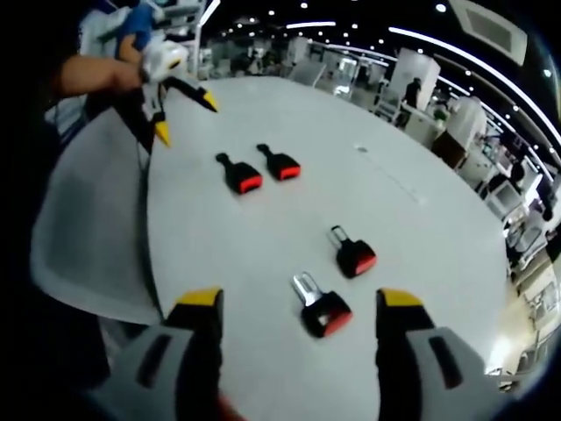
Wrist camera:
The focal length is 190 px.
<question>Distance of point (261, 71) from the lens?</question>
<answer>3.827 m.</answer>
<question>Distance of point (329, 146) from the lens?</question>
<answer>0.528 m.</answer>
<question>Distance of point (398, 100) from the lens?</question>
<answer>2.129 m.</answer>
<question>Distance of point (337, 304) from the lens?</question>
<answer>0.197 m.</answer>
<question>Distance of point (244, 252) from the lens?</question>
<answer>0.260 m.</answer>
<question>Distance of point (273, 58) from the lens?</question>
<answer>3.648 m.</answer>
